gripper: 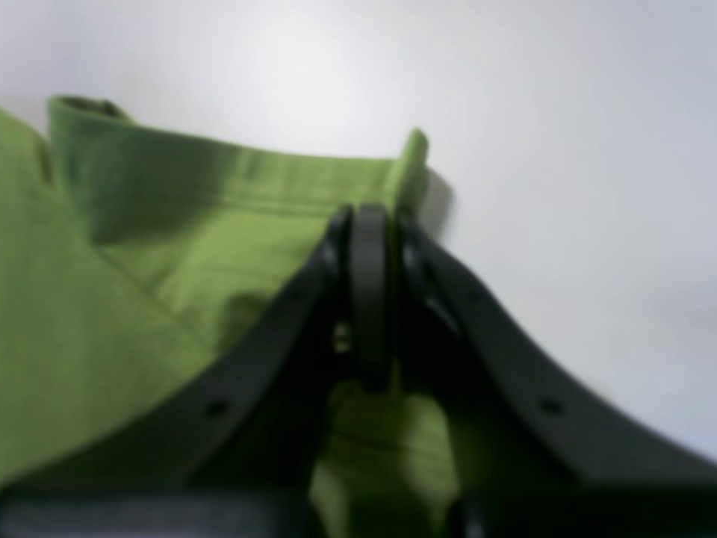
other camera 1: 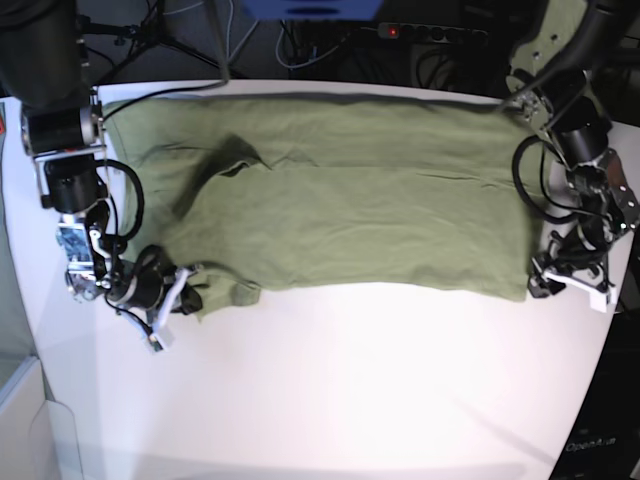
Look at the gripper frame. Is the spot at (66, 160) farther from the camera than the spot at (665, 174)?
yes
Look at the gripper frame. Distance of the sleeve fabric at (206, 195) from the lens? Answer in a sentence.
I'd say 0.131 meters.
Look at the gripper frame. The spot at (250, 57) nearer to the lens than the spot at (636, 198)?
no
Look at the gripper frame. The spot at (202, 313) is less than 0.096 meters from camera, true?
no
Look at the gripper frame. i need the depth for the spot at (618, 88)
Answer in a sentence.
It's roughly 0.113 meters from the lens.
